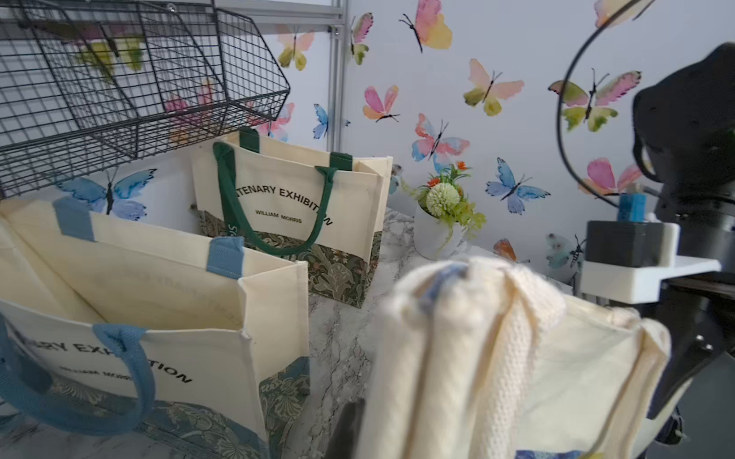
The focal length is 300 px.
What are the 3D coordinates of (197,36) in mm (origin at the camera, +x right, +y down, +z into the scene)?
(-256, -272, 472)

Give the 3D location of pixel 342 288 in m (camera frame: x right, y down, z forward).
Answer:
(-0.045, 0.104, 0.556)

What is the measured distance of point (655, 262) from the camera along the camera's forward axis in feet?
0.521

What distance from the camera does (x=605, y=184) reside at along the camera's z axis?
0.634 metres

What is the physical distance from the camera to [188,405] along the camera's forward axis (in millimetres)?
294

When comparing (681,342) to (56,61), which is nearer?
(681,342)

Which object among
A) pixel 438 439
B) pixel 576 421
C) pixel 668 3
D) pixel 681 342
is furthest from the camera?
pixel 668 3

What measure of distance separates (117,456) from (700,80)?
61.7cm

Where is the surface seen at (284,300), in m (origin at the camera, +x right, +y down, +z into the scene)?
(-0.081, 0.066, 0.293)

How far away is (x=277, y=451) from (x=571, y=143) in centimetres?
73.8

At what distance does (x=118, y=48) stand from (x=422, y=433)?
0.545m

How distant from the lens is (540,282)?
0.083 m

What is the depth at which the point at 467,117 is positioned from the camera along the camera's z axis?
71.1cm

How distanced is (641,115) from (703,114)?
3.5cm

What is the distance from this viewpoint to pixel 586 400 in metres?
0.144

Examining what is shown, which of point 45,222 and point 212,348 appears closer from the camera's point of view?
point 212,348

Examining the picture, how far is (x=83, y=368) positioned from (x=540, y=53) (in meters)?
0.807

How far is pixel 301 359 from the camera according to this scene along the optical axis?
1.185 ft

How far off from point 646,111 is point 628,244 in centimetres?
10.7

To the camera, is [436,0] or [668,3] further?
[436,0]

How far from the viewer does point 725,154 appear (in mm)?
171

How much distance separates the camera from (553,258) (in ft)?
2.459

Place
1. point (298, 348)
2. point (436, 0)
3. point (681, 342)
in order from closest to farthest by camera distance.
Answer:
point (681, 342), point (298, 348), point (436, 0)
